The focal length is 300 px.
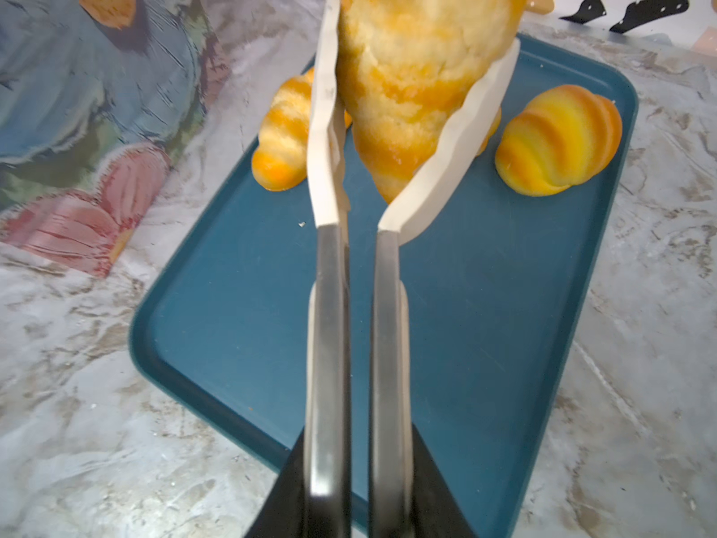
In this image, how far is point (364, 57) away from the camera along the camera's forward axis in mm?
94

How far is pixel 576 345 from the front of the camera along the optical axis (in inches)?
8.21

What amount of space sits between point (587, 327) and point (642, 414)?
2.26 inches

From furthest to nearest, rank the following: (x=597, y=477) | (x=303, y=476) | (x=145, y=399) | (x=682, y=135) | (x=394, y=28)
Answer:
(x=682, y=135) → (x=145, y=399) → (x=597, y=477) → (x=394, y=28) → (x=303, y=476)

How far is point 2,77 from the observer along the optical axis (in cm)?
13.7

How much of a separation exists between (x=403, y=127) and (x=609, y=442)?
22.4 cm

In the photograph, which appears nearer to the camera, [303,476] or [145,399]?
[303,476]

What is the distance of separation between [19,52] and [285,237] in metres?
0.15

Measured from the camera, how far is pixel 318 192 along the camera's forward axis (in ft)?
0.28

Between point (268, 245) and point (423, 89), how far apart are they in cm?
16.7

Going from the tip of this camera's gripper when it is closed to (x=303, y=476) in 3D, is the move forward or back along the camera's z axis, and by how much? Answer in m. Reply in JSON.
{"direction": "back", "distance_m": 0.034}

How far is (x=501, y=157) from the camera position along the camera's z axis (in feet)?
0.74

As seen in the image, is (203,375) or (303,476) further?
(203,375)

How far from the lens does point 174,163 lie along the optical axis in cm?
25.7

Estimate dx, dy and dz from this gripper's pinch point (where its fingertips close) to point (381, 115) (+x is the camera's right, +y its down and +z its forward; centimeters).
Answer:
(0.9, -9.9, 0.7)

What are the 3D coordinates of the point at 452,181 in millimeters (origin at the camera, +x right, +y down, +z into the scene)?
(28, -25, 91)

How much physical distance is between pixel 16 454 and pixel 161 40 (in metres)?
0.27

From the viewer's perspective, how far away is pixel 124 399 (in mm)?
208

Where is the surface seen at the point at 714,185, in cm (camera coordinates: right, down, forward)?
(28.5, -6.3, 24.0)

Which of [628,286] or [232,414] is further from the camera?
[628,286]

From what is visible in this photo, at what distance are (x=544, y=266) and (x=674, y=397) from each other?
0.360 feet

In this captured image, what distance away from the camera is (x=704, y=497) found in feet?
0.60

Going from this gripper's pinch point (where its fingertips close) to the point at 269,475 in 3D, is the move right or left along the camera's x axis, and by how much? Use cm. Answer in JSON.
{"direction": "left", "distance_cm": 5.6}

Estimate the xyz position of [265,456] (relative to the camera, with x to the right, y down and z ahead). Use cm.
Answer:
(-5.6, 10.6, 18.4)

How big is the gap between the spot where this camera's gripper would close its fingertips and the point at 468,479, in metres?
0.13

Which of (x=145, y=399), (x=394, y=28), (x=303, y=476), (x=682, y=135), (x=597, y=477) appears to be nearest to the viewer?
(x=303, y=476)

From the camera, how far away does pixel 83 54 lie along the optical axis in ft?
0.53
